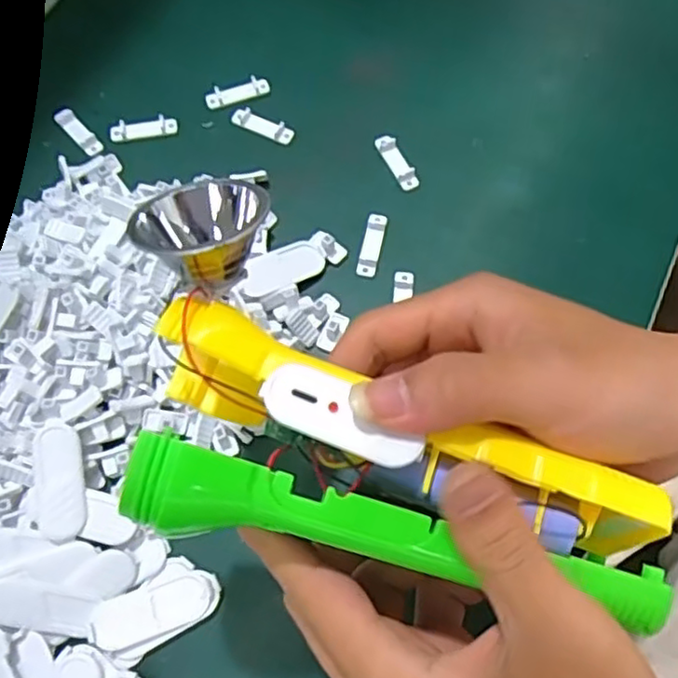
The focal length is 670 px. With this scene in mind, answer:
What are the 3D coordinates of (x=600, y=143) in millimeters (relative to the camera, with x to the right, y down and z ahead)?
(148, -110, 380)

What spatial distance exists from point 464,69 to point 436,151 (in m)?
0.066

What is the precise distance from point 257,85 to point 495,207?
154mm

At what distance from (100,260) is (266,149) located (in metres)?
0.112

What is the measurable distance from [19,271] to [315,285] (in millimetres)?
143

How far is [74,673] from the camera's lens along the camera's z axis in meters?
0.269

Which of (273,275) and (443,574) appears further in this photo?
(273,275)

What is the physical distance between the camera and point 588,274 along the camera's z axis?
34.5cm

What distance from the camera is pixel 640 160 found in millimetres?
374

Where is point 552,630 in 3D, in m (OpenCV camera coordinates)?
(0.055, 0.075, 0.172)

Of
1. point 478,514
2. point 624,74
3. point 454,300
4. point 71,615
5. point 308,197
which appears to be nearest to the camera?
point 478,514

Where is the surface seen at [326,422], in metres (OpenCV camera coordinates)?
(-0.004, 0.024, 0.194)

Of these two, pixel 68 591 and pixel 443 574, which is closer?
pixel 443 574

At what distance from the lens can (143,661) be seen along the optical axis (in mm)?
275

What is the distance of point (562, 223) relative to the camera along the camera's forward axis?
1.179 ft

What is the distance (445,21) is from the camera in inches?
16.65

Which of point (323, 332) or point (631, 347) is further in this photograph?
point (323, 332)

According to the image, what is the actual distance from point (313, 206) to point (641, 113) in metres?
0.199

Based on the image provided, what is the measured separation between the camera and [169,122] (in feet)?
1.251

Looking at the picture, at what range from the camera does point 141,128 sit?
1.245 feet

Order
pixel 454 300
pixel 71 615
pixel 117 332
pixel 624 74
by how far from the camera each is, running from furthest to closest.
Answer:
pixel 624 74, pixel 117 332, pixel 71 615, pixel 454 300

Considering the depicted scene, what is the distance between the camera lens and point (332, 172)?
37.2 cm

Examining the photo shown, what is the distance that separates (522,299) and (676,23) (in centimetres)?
30.2
